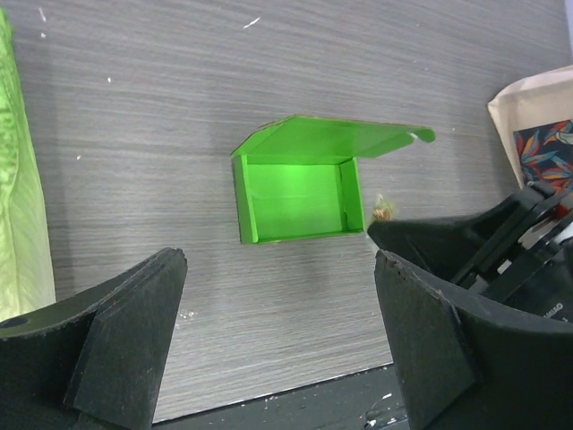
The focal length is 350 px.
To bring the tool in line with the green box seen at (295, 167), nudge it right.
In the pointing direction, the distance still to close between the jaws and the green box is 192 millimetres.
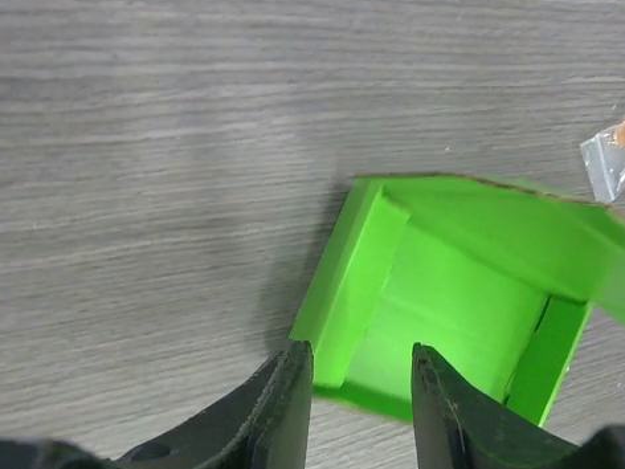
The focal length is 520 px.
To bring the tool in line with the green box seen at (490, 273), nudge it right.
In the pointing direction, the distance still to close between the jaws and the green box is 84 millimetres.
